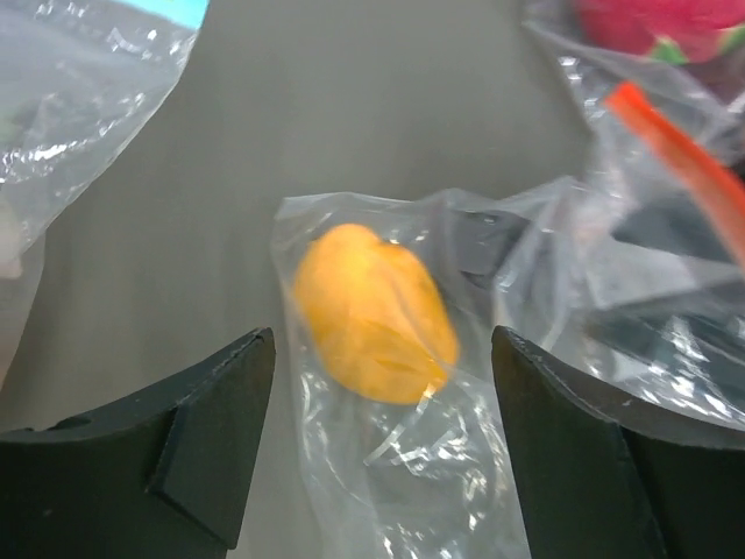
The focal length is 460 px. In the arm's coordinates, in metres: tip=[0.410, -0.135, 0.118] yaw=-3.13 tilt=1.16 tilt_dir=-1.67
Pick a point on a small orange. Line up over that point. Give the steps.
Small orange: at (368, 299)
Where the gripper would land: (352, 358)
Gap right in the image ~ 0.004 m
Gap up in the image ~ 0.024 m
Image right, in the arm's axes = (cos(yaw), sin(yaw)) = (cos(-3.13), sin(-3.13)) = (-1.000, -0.012)
Image up, in the arm's axes = (-sin(yaw), cos(yaw)) = (0.012, -1.000)
Move = gap right * image right + gap up * image up = 0.004 * (-1.000, -0.012) + 0.024 * (0.012, -1.000) = (-0.004, -0.024) m
New position = tip + move = (0.410, -0.135) + (-0.004, -0.024) = (0.406, -0.159) m
Distance to move = sqrt((-0.004)**2 + (-0.024)**2) = 0.024 m
Lined up already (within 0.02 m)? 0.024 >= 0.02, so no
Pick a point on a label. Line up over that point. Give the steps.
Label: at (187, 20)
Where the gripper would land: (352, 358)
Gap right in the image ~ -0.071 m
Gap up in the image ~ 0.105 m
Image right, in the arm's axes = (cos(yaw), sin(yaw)) = (cos(-3.13), sin(-3.13)) = (-1.000, -0.012)
Image up, in the arm's axes = (-sin(yaw), cos(yaw)) = (0.012, -1.000)
Move = gap right * image right + gap up * image up = -0.071 * (-1.000, -0.012) + 0.105 * (0.012, -1.000) = (0.072, -0.104) m
New position = tip + move = (0.410, -0.135) + (0.072, -0.104) = (0.482, -0.239) m
Distance to move = sqrt(0.072**2 + (-0.104)**2) = 0.126 m
Lined up already (within 0.02 m)? 0.126 >= 0.02, so no
